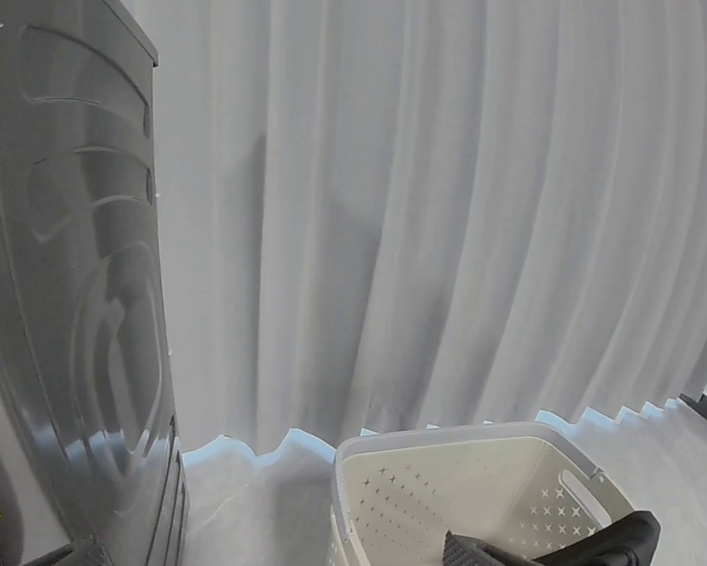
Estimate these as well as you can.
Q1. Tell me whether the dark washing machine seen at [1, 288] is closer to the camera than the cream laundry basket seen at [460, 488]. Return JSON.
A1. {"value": true}

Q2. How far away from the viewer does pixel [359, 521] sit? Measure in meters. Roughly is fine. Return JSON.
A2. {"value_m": 0.48}

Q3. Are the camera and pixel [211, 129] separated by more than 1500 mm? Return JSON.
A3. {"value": false}

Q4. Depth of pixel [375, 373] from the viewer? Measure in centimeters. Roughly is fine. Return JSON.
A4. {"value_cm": 88}

